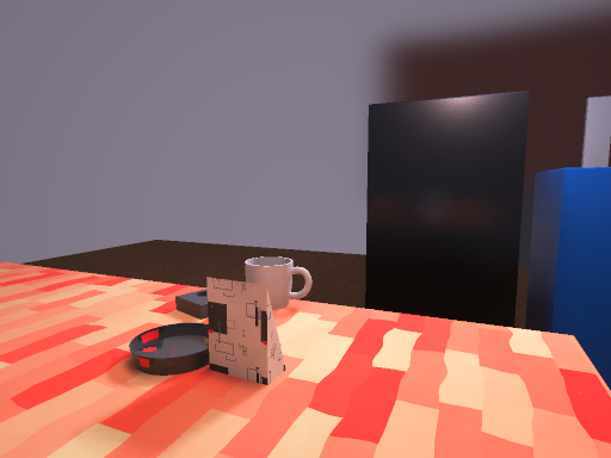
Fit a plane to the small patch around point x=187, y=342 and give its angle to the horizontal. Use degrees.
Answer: About 0 degrees
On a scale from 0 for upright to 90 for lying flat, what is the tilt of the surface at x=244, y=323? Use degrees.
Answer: About 0 degrees
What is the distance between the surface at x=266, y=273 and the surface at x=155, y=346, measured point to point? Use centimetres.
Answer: About 17 centimeters
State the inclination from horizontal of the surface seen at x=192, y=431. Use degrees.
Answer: About 0 degrees
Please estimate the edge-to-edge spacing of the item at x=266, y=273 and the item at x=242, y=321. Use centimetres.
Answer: About 15 centimeters
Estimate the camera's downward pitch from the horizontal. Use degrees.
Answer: About 7 degrees
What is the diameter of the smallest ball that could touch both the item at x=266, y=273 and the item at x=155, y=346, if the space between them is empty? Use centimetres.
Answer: About 11 centimeters
